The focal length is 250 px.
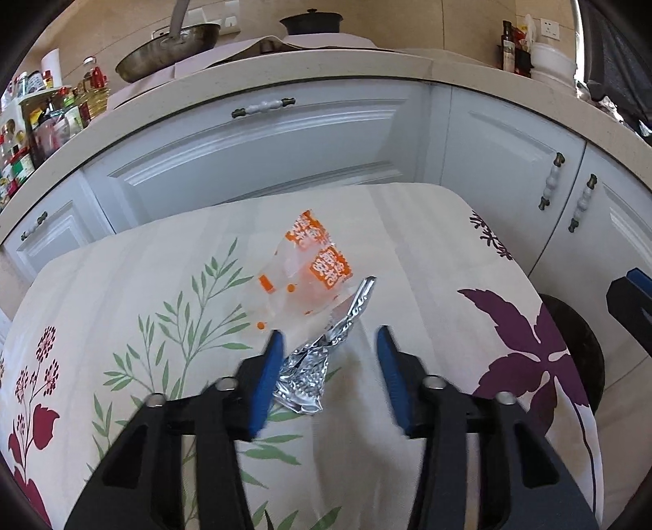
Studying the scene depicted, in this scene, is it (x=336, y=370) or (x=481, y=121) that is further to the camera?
(x=481, y=121)

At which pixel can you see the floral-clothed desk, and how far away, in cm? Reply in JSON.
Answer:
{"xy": [122, 285], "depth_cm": 18.9}

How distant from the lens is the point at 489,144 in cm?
40.3

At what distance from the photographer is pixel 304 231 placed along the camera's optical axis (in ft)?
0.468

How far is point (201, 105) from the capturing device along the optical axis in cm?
32.6

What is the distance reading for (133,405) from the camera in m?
0.109

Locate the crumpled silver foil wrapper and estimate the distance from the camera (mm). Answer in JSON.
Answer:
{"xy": [311, 375], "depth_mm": 118}

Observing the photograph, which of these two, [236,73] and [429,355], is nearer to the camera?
[429,355]

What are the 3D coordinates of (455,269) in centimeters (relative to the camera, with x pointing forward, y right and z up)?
(17.5, 9.7, 0.3)

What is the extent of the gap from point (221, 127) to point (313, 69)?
0.203 meters

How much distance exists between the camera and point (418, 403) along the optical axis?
0.234 ft

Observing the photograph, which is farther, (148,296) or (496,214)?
(496,214)

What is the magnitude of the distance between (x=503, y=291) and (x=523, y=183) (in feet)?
1.255

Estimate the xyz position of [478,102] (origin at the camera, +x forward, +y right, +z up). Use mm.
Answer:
(371, 319, 368)

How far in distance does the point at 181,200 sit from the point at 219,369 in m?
0.436

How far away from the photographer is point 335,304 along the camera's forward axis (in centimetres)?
16.1

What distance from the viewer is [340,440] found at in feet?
0.337

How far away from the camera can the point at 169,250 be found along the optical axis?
0.218m

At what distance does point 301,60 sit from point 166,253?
1.303 feet
